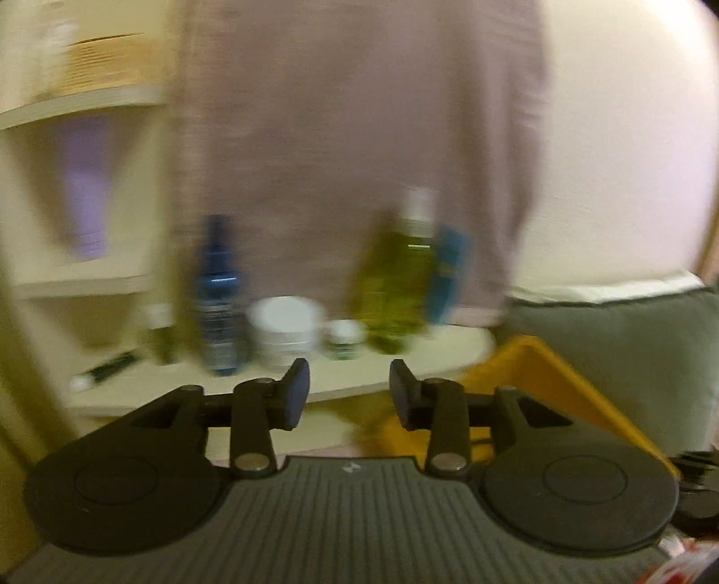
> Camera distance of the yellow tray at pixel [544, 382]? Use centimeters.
32.6 cm
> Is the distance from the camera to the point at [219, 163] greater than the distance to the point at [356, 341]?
no
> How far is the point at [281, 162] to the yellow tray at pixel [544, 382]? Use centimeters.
36.0 cm
